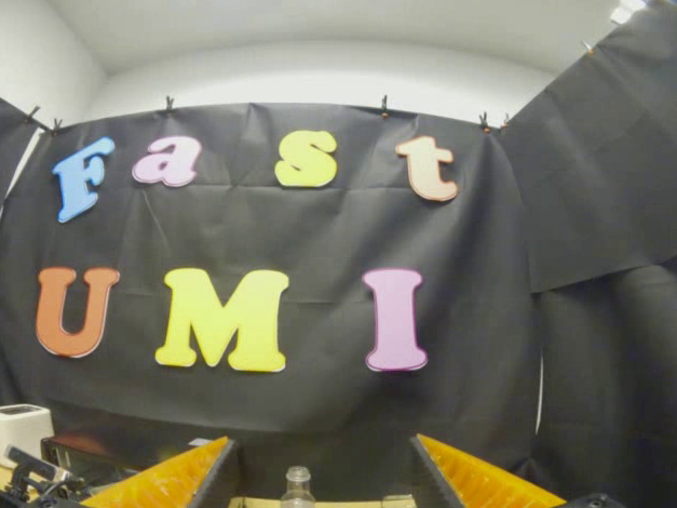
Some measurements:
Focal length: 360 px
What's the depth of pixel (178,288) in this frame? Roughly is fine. 35 inches
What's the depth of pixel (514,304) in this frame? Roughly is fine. 37 inches
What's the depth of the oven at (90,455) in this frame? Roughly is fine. 14 inches
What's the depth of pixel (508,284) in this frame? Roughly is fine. 38 inches
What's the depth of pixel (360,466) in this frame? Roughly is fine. 29 inches
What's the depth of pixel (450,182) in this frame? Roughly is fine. 44 inches
